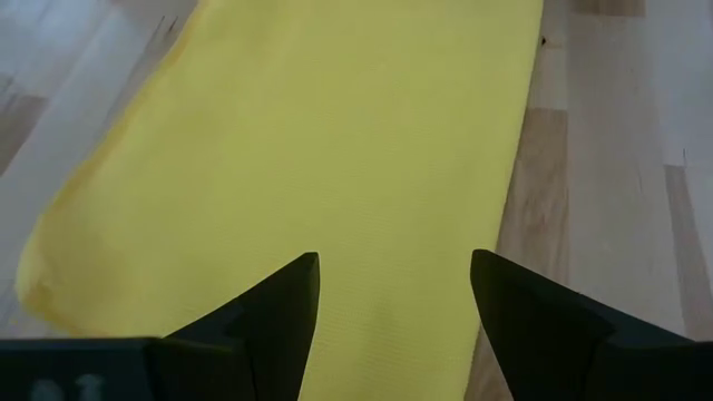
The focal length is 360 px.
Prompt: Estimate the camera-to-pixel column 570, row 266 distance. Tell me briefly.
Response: The depth is 0.157m.

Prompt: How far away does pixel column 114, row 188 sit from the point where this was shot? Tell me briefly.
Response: 0.186m or so.

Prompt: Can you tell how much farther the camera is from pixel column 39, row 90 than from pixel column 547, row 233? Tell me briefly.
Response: Around 0.067m deeper.

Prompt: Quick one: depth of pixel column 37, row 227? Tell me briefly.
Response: 0.178m, roughly.

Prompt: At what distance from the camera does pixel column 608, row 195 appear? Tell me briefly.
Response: Maybe 0.169m.

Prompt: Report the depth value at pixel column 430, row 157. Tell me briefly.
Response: Depth: 0.185m.

